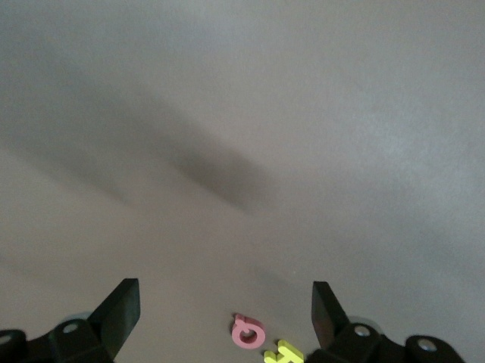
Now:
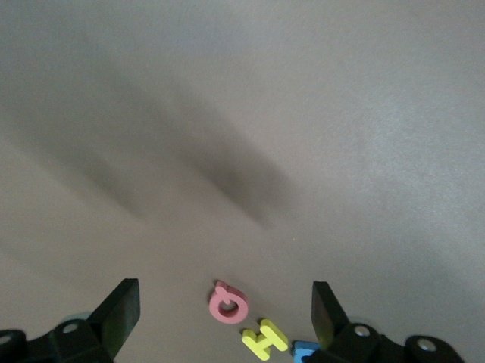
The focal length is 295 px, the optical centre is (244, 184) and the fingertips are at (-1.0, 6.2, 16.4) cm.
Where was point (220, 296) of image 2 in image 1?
[240, 327]
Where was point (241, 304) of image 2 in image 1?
[258, 331]
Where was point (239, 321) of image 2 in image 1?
[259, 345]
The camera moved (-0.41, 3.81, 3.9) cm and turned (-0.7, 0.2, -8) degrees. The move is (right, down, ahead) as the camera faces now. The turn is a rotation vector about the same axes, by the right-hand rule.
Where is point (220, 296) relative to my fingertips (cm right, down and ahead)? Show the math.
Match in image 1: (240, 327)
Lens distortion: small
Without the rotation = (240, 327) rotated by (0.7, -0.2, 8) degrees = (219, 321)
Parallax in y = 321 - 296 = 25 px
Pixels from centre = 321 - 184 = 137 px
Depth = (focal length × move down - pixels from centre × move ahead) / parallax = (295 × 3.81 - 137 × 3.9) / 25 = (1123.95 - 534.3) / 25 = 589.65 / 25 = 23.6 cm
Right of the camera ≈ -2.0 cm
Down from the camera ≈ 9.1 cm
Offset = (right, down, depth) - fingertips = (-2.0, 9.1, 23.6) - (-1.0, 6.2, 16.4) = (-1.0, 2.9, 7.2) cm
Would the fingertips close on that exact spot? no
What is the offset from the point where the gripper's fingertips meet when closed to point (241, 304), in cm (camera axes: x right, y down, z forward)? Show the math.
Match in image 1: (258, 331)
Lens distortion: small
Without the rotation = (258, 331) rotated by (0.7, -0.2, 8) degrees = (237, 327)
Parallax in y = 327 - 304 = 23 px
Pixels from centre = 327 - 184 = 143 px
Depth = (focal length × move down - pixels from centre × move ahead) / parallax = (295 × 3.81 - 143 × 3.9) / 23 = (1123.95 - 557.7) / 23 = 566.25 / 23 = 24.6 cm
Right of the camera = (x - centre x) × depth / focal length = (241 - 244) × 24.6 / 295 = -0.3 cm
Down from the camera = (y - centre y) × depth / focal length = (304 - 184) × 24.6 / 295 = 10.0 cm
Offset = (right, down, depth) - fingertips = (-0.3, 10.0, 24.6) - (-1.0, 6.2, 16.4) = (0.7, 3.8, 8.2) cm
Would the fingertips close on that exact spot? no
